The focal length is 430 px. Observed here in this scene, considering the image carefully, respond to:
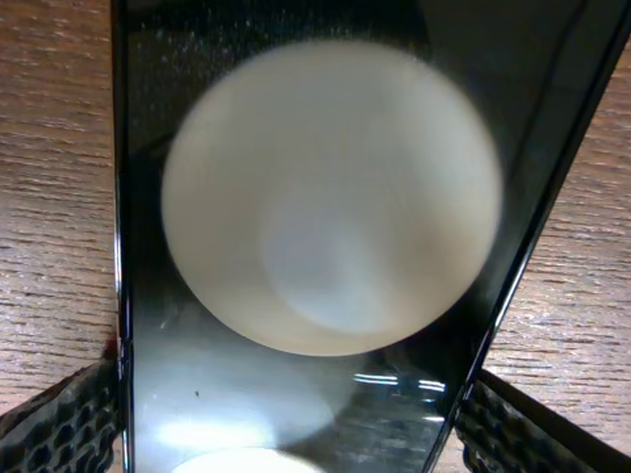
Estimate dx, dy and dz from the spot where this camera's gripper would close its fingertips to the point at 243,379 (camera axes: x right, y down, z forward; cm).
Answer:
(-1.0, -0.3, -0.4)

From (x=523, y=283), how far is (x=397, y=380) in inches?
1.30

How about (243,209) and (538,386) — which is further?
(538,386)

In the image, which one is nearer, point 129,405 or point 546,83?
point 546,83

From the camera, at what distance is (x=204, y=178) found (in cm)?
7.0

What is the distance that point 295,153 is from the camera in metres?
0.069

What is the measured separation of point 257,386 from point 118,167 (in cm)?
5.3

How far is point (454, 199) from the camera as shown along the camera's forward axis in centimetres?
7.4

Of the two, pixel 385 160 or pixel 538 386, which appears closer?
pixel 385 160

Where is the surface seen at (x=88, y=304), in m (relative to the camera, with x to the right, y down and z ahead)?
(-0.047, 0.014, 0.086)

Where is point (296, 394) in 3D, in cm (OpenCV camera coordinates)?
(-0.4, 3.5, 9.4)

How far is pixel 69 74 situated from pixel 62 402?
0.056 metres

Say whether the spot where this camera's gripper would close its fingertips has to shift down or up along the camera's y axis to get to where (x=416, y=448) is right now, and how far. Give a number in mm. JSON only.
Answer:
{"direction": "down", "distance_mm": 17}

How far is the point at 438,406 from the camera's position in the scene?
98 mm

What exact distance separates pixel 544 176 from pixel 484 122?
16 millimetres

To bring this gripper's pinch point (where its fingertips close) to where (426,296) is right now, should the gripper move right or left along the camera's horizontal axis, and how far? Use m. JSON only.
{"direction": "right", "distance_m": 0.026}

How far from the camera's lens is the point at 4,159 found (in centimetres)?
7.3

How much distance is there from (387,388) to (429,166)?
51 millimetres

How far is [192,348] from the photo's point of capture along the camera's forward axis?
0.087 m

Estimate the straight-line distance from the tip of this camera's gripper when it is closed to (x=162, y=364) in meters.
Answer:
0.029

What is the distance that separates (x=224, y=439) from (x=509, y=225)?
0.256ft

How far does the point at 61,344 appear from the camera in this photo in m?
0.091

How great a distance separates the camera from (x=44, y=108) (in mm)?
70

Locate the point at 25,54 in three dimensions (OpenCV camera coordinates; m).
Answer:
(-0.047, -0.029, 0.066)

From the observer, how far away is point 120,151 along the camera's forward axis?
0.232ft
